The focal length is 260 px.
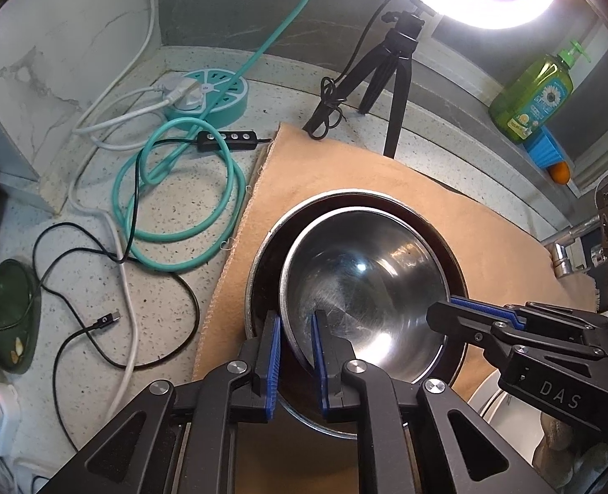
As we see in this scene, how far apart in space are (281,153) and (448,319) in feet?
0.652

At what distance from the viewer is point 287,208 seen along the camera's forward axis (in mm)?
216

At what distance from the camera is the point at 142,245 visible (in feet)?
0.684

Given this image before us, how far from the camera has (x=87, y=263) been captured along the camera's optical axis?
18.6cm

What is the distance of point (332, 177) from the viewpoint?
0.245 meters

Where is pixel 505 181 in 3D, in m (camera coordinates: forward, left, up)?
(0.397, -0.420, 0.138)

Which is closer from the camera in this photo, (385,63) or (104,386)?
(104,386)

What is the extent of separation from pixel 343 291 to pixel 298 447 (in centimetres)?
12.8

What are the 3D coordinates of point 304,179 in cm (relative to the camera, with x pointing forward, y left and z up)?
(23.3, 0.0, 6.3)

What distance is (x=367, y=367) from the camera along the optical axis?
0.253 feet

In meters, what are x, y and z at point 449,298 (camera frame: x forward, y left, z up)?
(0.143, -0.094, -0.033)

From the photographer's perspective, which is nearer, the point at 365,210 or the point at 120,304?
the point at 365,210

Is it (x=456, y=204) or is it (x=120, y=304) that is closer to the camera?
(x=120, y=304)

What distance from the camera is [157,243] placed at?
0.700 ft

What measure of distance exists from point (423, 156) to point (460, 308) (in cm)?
31.3

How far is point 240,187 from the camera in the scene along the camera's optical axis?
0.251 m

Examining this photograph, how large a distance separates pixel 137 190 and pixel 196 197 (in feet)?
0.267

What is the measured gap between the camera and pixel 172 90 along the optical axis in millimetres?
214

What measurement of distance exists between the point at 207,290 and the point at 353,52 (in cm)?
35.7

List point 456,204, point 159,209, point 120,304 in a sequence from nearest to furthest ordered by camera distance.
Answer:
point 120,304 → point 159,209 → point 456,204

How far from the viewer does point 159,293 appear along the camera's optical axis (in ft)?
0.649

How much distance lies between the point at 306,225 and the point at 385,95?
1.014 feet

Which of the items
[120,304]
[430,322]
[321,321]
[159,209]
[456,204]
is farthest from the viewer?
[456,204]
